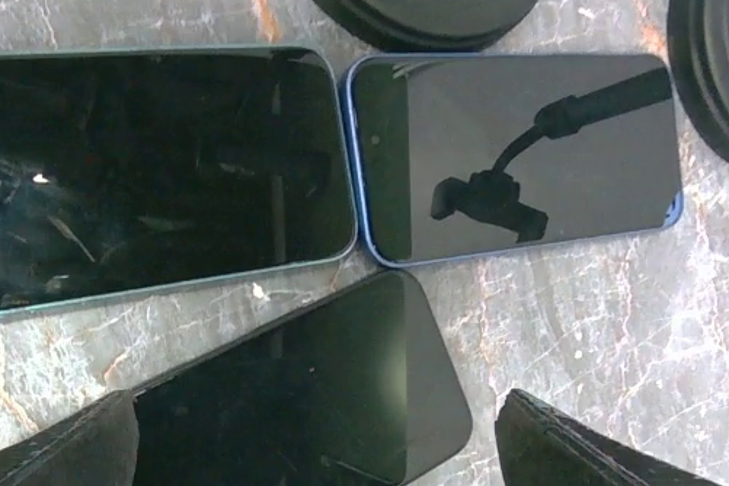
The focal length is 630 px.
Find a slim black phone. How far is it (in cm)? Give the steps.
Pixel: (512, 146)
Edges: (502, 56), (528, 245)
Apparent size = √((528 − 502)² + (245 − 56)²) = 191 px
True size ≈ 6.9 cm
Distance = focal length × true size ÷ apparent size = 630 × 6.9 ÷ 191 = 22.8 cm
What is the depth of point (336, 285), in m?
0.216
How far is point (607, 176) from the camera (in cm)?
24.6
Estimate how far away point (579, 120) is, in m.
0.241
